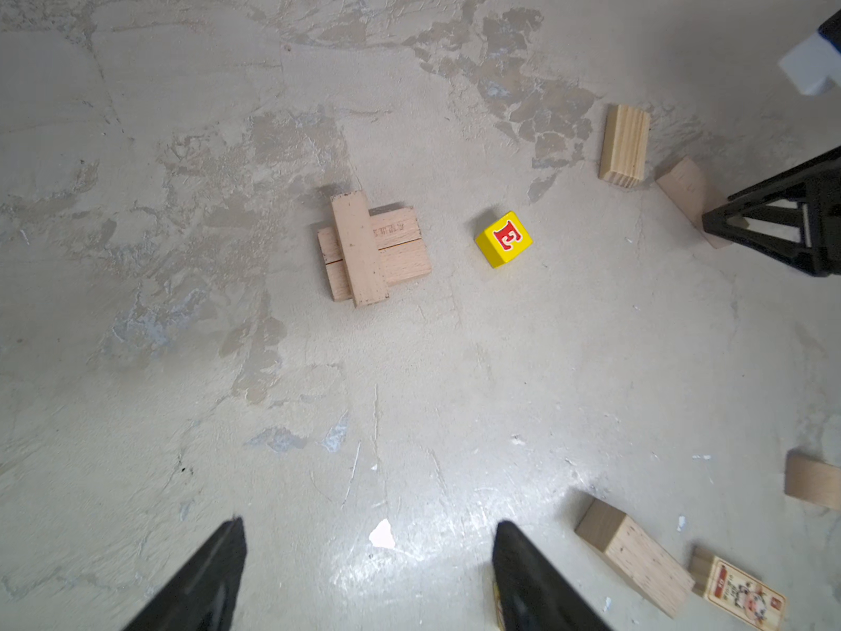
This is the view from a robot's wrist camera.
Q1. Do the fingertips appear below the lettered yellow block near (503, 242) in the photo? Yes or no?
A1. Yes

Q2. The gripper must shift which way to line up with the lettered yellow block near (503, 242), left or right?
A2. Right

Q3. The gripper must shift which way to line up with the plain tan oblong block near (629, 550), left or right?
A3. Right

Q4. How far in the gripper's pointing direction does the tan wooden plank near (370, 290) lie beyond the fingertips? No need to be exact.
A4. About 0.16 m

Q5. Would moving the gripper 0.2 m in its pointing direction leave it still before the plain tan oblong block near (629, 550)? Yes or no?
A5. No

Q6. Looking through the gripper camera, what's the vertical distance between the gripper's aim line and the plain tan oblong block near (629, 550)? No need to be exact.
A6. 0.15 m down

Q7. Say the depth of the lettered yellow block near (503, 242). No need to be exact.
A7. About 0.26 m

